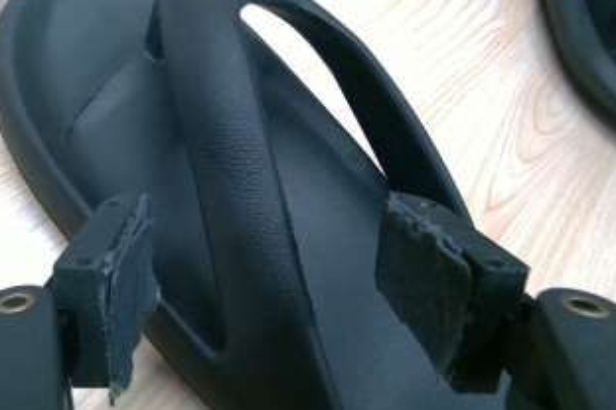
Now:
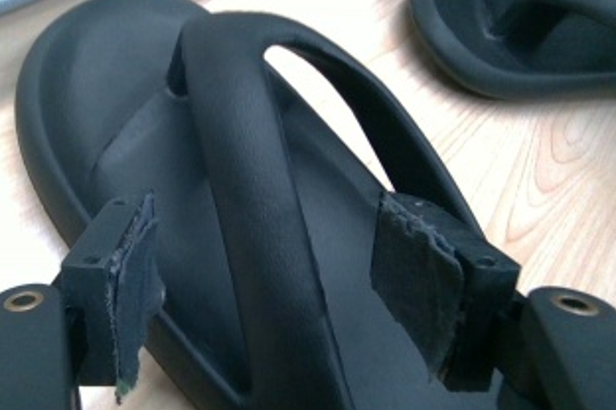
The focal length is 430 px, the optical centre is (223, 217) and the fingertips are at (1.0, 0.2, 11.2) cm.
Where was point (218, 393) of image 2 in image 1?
[197, 353]
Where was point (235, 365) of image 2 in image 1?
[210, 324]
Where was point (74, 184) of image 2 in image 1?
[49, 146]
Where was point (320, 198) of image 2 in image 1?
[300, 162]
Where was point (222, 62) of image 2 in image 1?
[199, 25]
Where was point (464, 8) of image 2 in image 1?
out of view
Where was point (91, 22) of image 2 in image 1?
out of view
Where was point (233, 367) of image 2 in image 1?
[208, 326]
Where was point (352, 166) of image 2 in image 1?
[333, 131]
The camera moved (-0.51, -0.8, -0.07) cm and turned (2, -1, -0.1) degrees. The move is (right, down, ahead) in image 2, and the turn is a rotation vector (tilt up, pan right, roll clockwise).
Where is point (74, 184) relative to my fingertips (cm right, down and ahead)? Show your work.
In image 1: (49, 146)
Lens distortion: small
Corrected for the turn = (49, 146) rotated by (-2, 1, 0.1) degrees = (59, 161)
Parallax in y = 161 - 184 = -23 px
Pixels from centre = 161 - 217 = -56 px
Depth = (focal length * move down - pixels from centre * move ahead) / parallax = (430 * (-0.8) - (-56) * (-0.07)) / (-23) = (-344 - 3.92) / (-23) = -347.92 / (-23) = 15.1 cm
Right of the camera = (x - centre x) * depth / focal length = (74 - 223) * 15.1 / 430 = -5.2 cm
Down from the camera = (y - centre y) * depth / focal length = (184 - 217) * 15.1 / 430 = -1.2 cm
Offset = (right, down, depth) - fingertips = (-5.2, -1.2, 15.1) - (1.0, 0.2, 11.2) = (-6.2, -1.4, 3.9) cm
Between the fingers? no
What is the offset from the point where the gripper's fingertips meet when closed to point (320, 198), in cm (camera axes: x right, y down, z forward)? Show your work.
In image 1: (300, 162)
Lens distortion: small
Corrected for the turn = (300, 162) rotated by (-2, 1, 0.1) degrees = (308, 177)
Parallax in y = 177 - 198 = -21 px
Pixels from centre = 177 - 217 = -40 px
Depth = (focal length * move down - pixels from centre * move ahead) / parallax = (430 * (-0.8) - (-40) * (-0.07)) / (-21) = (-344 - 2.8) / (-21) = -346.8 / (-21) = 16.5 cm
Right of the camera = (x - centre x) * depth / focal length = (320 - 223) * 16.5 / 430 = 3.7 cm
Down from the camera = (y - centre y) * depth / focal length = (198 - 217) * 16.5 / 430 = -0.7 cm
Offset = (right, down, depth) - fingertips = (3.7, -0.7, 16.5) - (1.0, 0.2, 11.2) = (2.7, -0.9, 5.3) cm
Between the fingers? no
